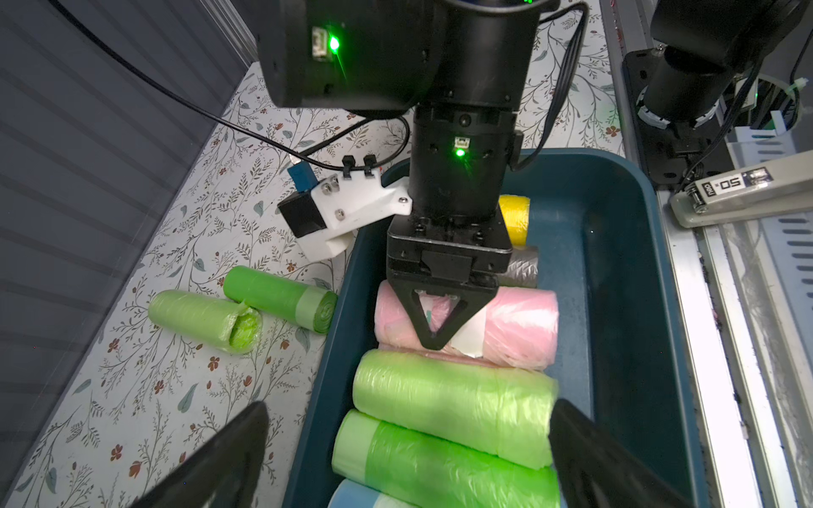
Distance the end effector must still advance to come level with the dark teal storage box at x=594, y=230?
20.1cm
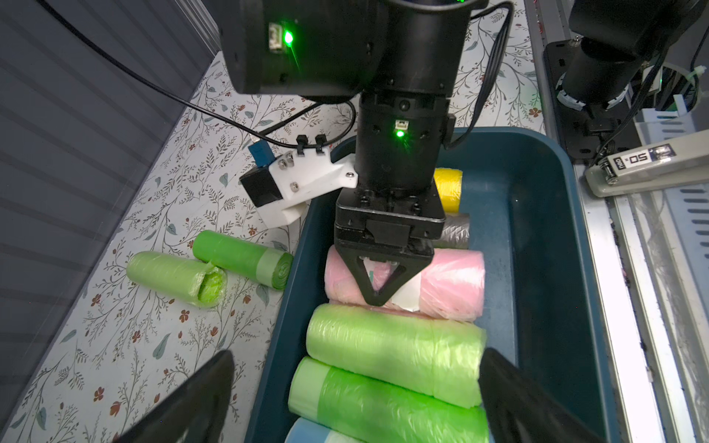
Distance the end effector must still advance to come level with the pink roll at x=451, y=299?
8.1cm
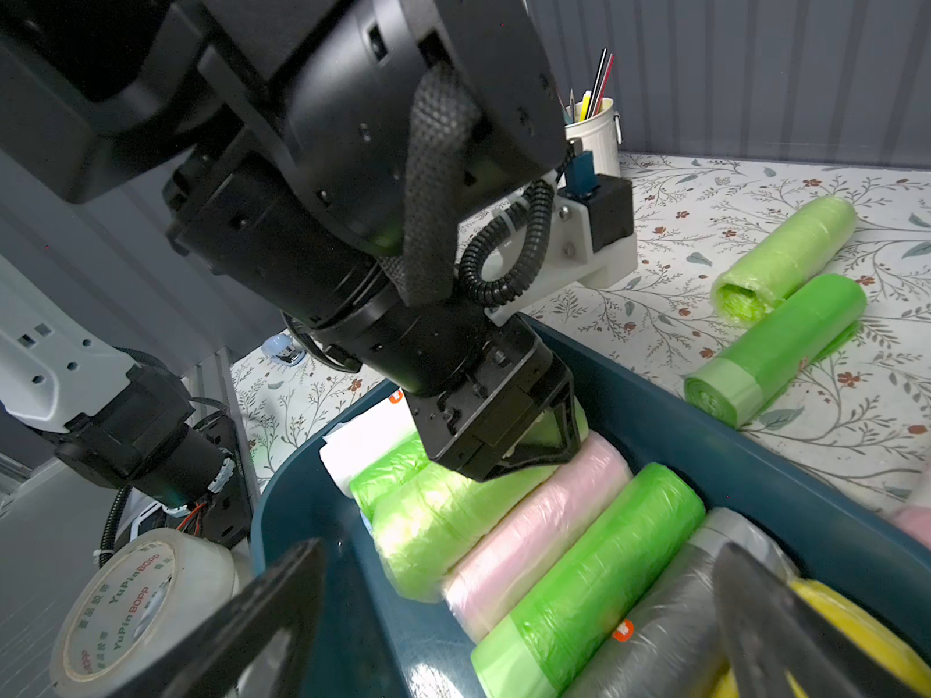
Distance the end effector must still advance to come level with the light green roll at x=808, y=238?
27.4cm
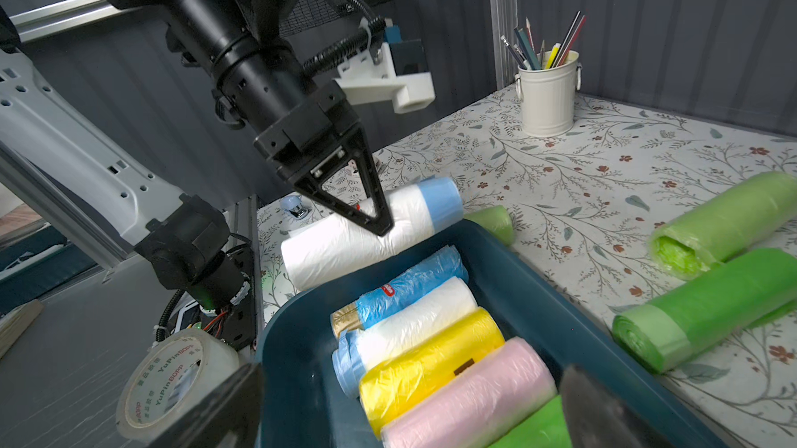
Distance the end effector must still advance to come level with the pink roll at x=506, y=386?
8.0cm
